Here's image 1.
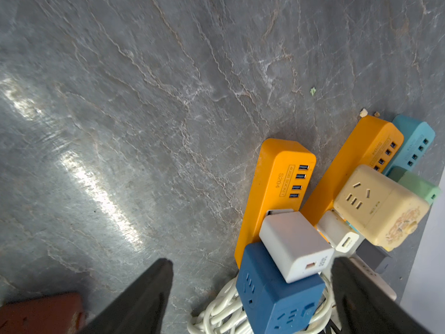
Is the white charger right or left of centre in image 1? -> Right.
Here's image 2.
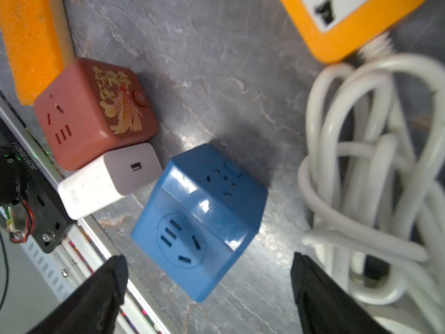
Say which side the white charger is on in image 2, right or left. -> Left.
